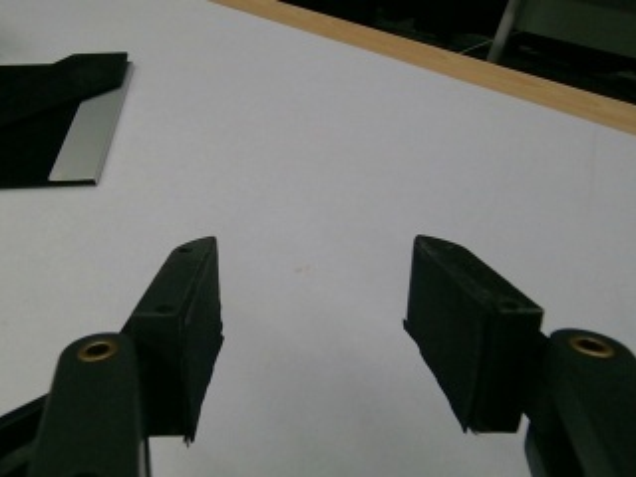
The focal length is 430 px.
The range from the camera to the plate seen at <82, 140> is 28.8 cm.
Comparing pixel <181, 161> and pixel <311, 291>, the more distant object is pixel <181, 161>.
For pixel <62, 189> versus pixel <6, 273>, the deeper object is pixel <62, 189>.
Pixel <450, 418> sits 18.7 cm from the camera.
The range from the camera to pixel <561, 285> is 24.2 cm.
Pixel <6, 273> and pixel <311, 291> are 16.0 cm apart.
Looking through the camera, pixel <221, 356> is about 19.4 cm away.
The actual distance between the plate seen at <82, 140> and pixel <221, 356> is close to 19.7 cm.
